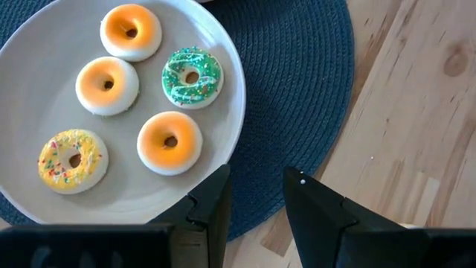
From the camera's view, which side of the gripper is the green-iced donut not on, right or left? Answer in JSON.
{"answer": "right"}
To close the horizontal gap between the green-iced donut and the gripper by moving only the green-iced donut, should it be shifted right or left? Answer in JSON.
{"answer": "right"}
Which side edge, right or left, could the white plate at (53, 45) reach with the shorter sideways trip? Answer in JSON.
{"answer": "left"}
